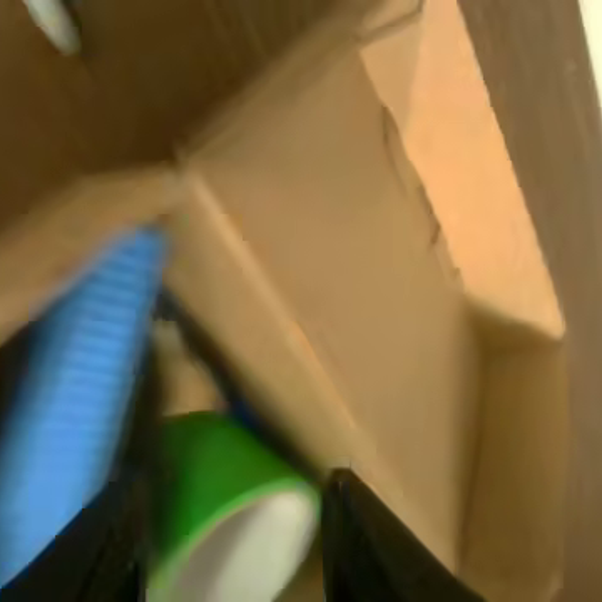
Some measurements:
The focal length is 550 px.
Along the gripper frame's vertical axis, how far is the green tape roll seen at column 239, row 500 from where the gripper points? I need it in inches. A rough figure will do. You'd move 3 inches down.
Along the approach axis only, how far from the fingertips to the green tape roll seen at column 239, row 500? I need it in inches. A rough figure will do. About 3 inches, forward only.
